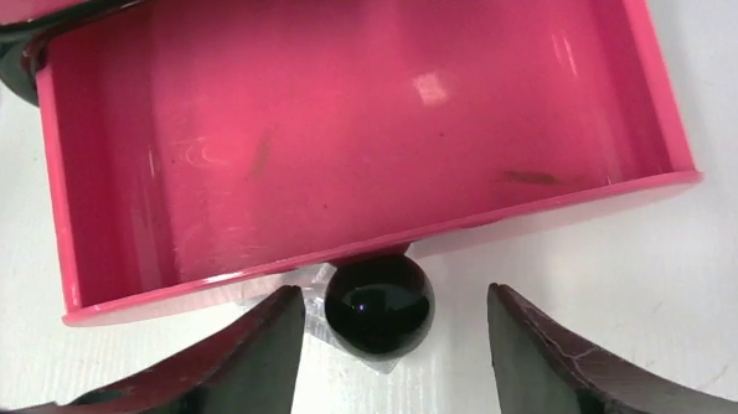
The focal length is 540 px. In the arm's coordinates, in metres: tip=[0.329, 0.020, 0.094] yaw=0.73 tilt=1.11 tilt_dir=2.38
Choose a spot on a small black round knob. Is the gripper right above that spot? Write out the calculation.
Small black round knob: at (380, 294)
Going straight down, the gripper lands at: (392, 295)
Gap right in the picture ≈ -0.002 m
Gap up in the picture ≈ -0.001 m
Picture right, in the arm's axes = (cos(yaw), sin(yaw)) = (cos(0.73), sin(0.73)) = (0.745, 0.667)
Picture up, in the arm's axes = (-sin(yaw), cos(yaw)) = (-0.667, 0.745)
Move = gap right × picture right + gap up × picture up = -0.002 × (0.745, 0.667) + (-0.001) × (-0.667, 0.745) = (-0.001, -0.002) m
Goal = tip + move = (0.329, 0.020) + (-0.001, -0.002) = (0.328, 0.018) m
Length of the move = √((-0.001)² + (-0.002)²) = 0.002 m
Lined up (within 0.02 m)? 0.002 < 0.02, so yes
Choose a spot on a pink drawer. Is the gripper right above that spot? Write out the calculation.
Pink drawer: at (310, 115)
Going straight down, the gripper lands at: (392, 295)
Gap right in the picture ≈ -0.029 m
Gap up in the picture ≈ 0.061 m
Picture right, in the arm's axes = (cos(yaw), sin(yaw)) = (cos(0.73), sin(0.73)) = (0.745, 0.667)
Picture up, in the arm's axes = (-sin(yaw), cos(yaw)) = (-0.667, 0.745)
Move = gap right × picture right + gap up × picture up = -0.029 × (0.745, 0.667) + 0.061 × (-0.667, 0.745) = (-0.062, 0.026) m
Goal = tip + move = (0.329, 0.020) + (-0.062, 0.026) = (0.267, 0.046) m
Length of the move = √((-0.062)² + 0.026²) = 0.067 m
Lined up (within 0.02 m)? 0.067 ≥ 0.02, so no
